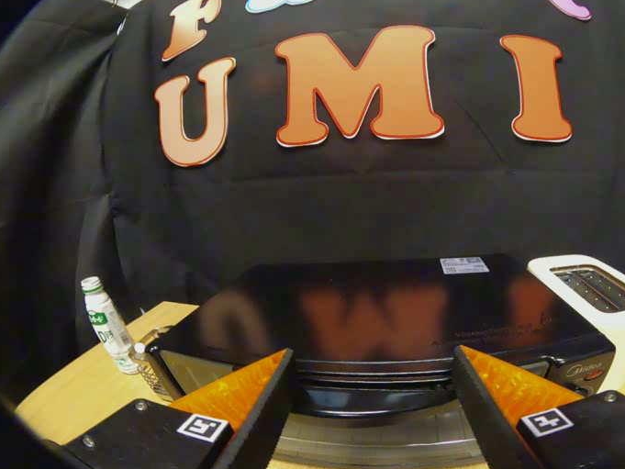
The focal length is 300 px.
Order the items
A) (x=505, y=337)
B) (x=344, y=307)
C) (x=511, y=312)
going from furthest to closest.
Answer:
(x=344, y=307) > (x=511, y=312) > (x=505, y=337)

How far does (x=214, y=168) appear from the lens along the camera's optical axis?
64.5 centimetres

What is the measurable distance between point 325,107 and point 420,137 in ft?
0.649

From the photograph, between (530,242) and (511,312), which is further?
(530,242)

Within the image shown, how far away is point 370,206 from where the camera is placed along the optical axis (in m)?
0.566

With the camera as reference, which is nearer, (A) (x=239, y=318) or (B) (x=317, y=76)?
(A) (x=239, y=318)

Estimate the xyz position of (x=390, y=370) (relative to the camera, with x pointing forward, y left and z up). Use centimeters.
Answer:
(13.3, -3.6, -7.9)

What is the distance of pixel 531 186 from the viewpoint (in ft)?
1.535

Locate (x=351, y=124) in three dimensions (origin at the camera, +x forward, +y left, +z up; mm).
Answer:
(537, -68, 242)

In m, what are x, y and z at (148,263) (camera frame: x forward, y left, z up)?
(0.772, 0.479, -0.094)

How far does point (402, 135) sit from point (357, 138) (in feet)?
0.282

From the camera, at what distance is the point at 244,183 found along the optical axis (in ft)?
2.067

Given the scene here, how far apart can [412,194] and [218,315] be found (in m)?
0.443

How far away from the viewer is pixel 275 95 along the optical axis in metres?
0.564

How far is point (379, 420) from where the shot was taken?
4.64 inches

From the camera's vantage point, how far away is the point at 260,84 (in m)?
0.567

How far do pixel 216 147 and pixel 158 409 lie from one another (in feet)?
2.126

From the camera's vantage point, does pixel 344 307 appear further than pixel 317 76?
No

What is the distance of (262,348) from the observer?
16.8 centimetres

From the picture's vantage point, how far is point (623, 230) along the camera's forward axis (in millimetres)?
409

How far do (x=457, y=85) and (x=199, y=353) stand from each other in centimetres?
61.6

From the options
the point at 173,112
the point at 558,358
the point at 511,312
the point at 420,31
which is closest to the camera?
the point at 558,358

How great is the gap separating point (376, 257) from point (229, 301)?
397 millimetres
